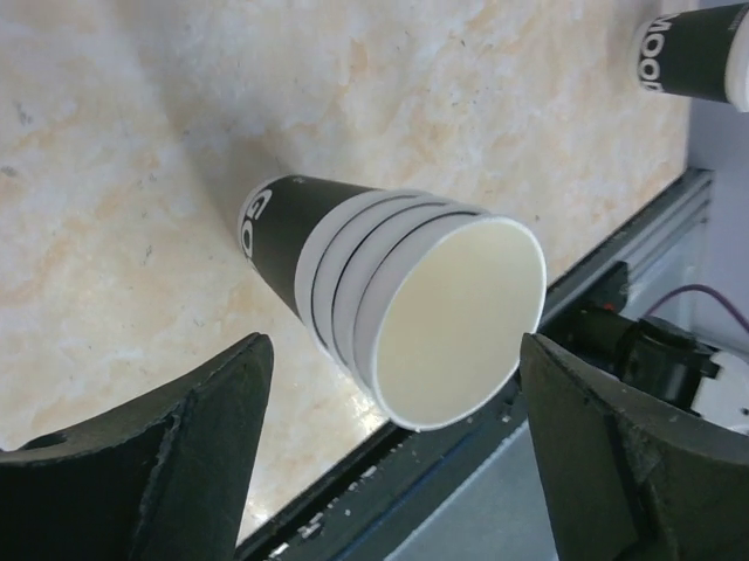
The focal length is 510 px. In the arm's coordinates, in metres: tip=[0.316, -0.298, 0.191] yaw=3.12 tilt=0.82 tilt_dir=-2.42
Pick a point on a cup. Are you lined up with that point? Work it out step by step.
Cup: pixel (715, 53)
Where the gripper would land if lowered straight down: (197, 229)
Error right in the image: about 0.404 m
Error up in the image: about 0.105 m
Image right, in the arm's axes = (cos(yaw), sin(yaw)) = (cos(3.12), sin(3.12)) = (-1.000, 0.022)
Image up, in the arm's axes = (-sin(yaw), cos(yaw)) = (-0.022, -1.000)
Move = error right * image right + error up * image up = 0.404 * (-1.000, 0.022) + 0.105 * (-0.022, -1.000) = (-0.406, -0.096) m
New position = tip + move = (0.316, -0.298) + (-0.406, -0.096) = (-0.090, -0.394) m
Distance to move = sqrt((-0.406)^2 + (-0.096)^2) = 0.417 m
Lined up (within 0.02 m)? 0.417 >= 0.02, so no
